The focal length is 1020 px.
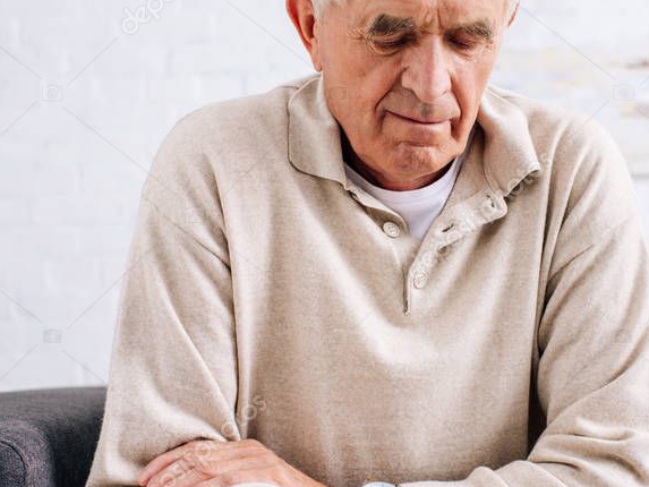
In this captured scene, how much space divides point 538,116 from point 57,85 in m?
1.38

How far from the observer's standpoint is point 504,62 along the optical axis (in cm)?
228

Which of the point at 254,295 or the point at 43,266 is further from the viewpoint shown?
the point at 43,266

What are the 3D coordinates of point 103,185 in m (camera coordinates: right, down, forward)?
(-0.49, -0.13, 2.35)

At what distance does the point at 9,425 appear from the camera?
3.65 ft

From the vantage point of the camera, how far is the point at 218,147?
4.19 ft

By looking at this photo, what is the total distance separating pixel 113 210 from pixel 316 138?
3.80 ft

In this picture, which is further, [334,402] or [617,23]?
[617,23]

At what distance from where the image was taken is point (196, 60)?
7.75 ft

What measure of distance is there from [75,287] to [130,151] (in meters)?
0.33

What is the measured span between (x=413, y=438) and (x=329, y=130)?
39 cm

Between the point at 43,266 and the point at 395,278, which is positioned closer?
the point at 395,278

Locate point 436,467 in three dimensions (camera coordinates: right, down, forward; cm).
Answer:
(13, 26, 117)

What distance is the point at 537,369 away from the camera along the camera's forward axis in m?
1.23

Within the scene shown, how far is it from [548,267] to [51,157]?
4.72ft

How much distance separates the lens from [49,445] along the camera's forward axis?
3.73 feet

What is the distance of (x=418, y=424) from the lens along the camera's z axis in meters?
1.17

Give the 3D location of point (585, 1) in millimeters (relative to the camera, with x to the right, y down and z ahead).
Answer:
(586, -545, 2277)

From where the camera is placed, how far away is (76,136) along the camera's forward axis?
7.73 feet

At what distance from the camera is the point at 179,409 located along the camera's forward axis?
113cm

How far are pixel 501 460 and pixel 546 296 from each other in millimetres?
208
